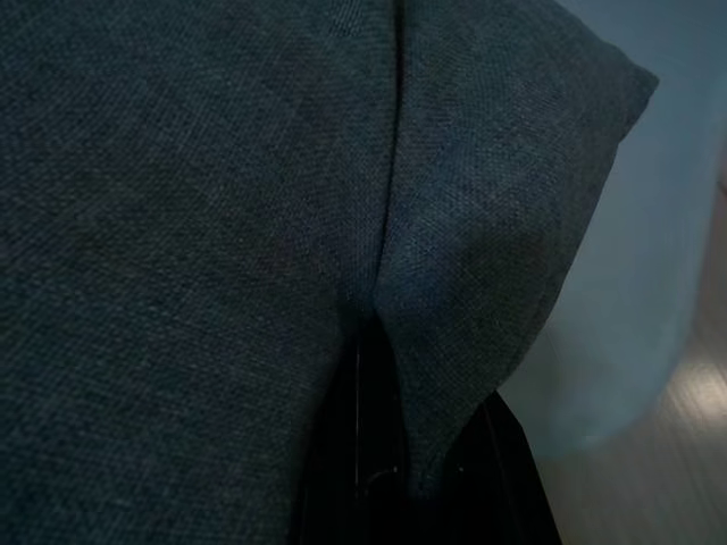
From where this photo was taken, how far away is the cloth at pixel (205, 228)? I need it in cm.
6.6 cm.
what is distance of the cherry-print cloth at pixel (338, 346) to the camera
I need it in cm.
I can't see the cherry-print cloth here.
